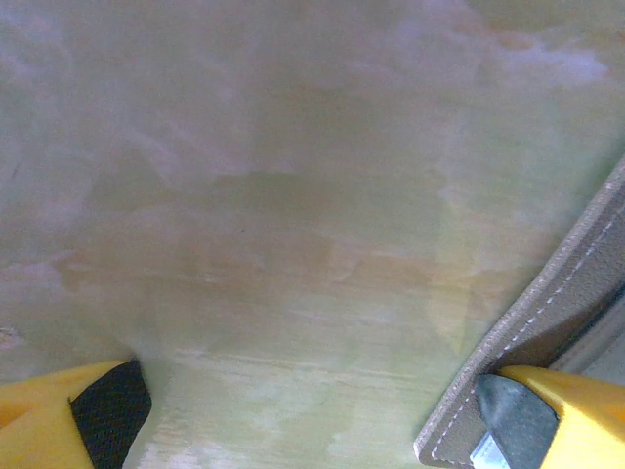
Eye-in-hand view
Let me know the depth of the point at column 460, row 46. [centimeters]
5.8 centimeters
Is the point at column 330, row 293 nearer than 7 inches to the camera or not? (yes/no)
yes
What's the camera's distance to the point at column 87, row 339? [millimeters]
85 millimeters
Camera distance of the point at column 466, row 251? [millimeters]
75 millimeters
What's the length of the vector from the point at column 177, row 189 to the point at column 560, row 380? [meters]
0.083 meters
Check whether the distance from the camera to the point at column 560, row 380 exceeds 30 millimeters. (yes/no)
yes
